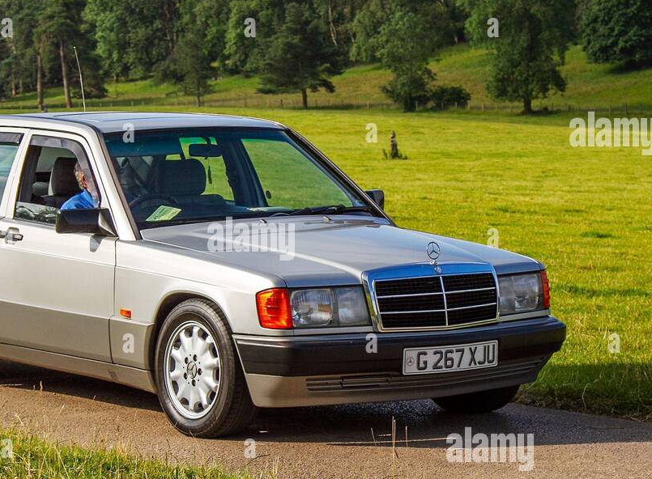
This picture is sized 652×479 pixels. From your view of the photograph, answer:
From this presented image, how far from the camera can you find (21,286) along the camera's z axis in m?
8.96

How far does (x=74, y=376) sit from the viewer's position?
33.4 ft

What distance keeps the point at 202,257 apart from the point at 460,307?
1.53m

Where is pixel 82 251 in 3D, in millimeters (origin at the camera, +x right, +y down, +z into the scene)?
(-1543, 73, 8649)

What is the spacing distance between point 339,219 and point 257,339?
6.00 feet

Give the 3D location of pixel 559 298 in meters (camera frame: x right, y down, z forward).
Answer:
(2.67, 0.68, 15.92)

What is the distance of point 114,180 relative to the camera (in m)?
8.75

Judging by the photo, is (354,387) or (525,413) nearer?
(354,387)

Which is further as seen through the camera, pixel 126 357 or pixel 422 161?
pixel 422 161

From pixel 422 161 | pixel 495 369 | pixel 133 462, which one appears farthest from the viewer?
pixel 422 161

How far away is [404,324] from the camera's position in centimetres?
781

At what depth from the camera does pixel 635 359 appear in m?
10.9

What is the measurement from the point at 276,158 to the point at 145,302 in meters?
1.81

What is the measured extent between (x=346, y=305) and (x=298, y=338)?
350 millimetres

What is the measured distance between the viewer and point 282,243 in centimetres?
826

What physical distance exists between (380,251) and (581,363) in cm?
319

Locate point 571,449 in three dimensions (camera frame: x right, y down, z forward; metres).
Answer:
(1.39, 1.20, 7.89)

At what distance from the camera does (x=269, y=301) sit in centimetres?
755

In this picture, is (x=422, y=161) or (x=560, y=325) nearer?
(x=560, y=325)

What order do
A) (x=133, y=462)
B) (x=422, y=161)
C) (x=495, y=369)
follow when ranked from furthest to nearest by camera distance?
1. (x=422, y=161)
2. (x=495, y=369)
3. (x=133, y=462)

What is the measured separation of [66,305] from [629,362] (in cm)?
451

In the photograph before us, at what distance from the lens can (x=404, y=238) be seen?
873cm

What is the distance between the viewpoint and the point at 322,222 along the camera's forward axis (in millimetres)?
9026
